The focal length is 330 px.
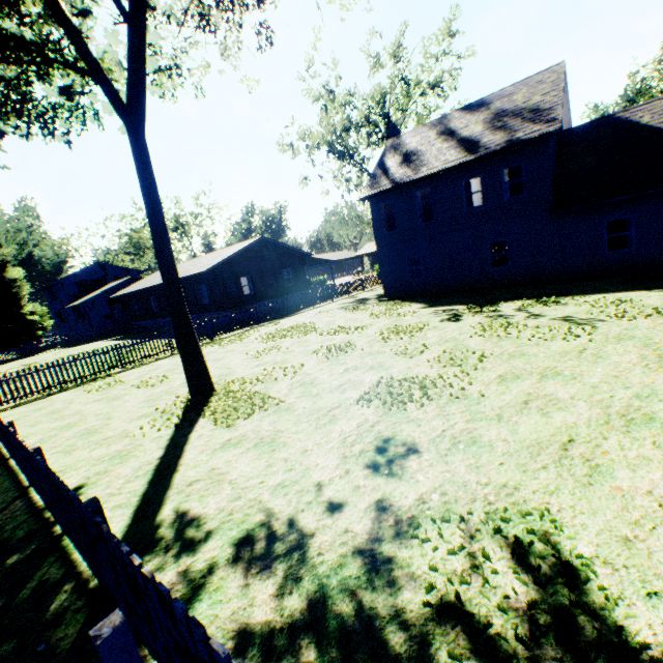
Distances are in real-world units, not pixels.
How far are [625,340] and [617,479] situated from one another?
17.5 feet

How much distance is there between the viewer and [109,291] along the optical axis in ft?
135

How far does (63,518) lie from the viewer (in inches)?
163

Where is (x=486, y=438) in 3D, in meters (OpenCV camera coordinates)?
(2.27, 1.57, 4.87)

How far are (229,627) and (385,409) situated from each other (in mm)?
4170

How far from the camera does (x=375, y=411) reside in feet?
21.1

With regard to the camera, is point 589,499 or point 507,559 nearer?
point 507,559

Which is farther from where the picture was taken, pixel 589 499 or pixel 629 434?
pixel 629 434

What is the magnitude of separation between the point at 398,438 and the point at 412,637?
9.48ft

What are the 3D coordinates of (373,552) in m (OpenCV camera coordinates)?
(0.42, 2.24, 3.35)

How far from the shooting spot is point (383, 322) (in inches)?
590

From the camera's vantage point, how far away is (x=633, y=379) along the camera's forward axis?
570cm

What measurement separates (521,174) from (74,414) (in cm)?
2180

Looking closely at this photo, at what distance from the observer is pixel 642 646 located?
221cm

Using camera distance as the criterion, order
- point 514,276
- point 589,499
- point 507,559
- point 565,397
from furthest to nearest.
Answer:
point 514,276 → point 565,397 → point 589,499 → point 507,559

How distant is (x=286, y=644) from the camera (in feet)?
8.77

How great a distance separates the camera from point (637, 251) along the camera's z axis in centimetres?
1483

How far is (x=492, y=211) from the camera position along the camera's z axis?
17891 mm

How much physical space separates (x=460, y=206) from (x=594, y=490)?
18162 millimetres

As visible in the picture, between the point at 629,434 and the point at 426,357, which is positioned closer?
the point at 629,434

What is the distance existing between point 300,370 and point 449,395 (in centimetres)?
490

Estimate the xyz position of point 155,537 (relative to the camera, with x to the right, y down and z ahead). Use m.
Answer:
(-2.23, 2.61, 4.20)

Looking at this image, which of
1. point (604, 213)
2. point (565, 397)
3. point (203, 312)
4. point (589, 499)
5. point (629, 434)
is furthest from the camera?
point (203, 312)
